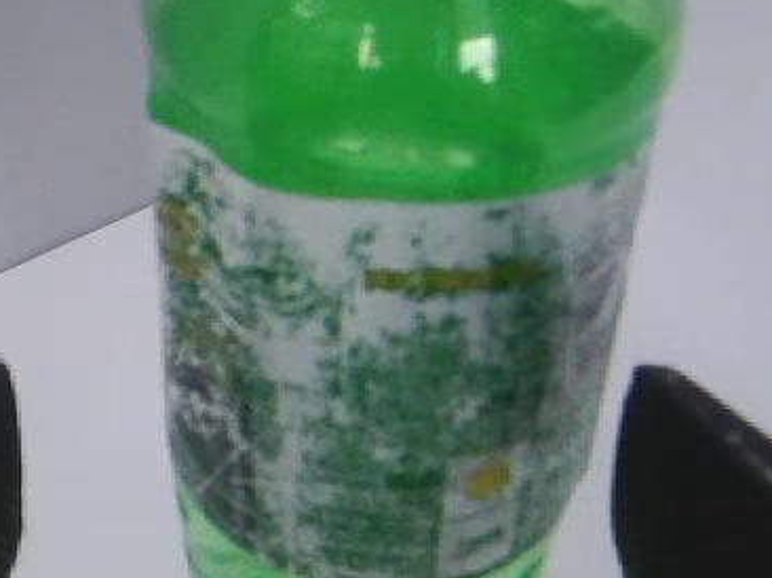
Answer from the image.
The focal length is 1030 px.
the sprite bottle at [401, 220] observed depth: 103 millimetres
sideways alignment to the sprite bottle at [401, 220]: right by 9 millimetres
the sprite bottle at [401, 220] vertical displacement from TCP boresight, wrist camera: up by 30 millimetres
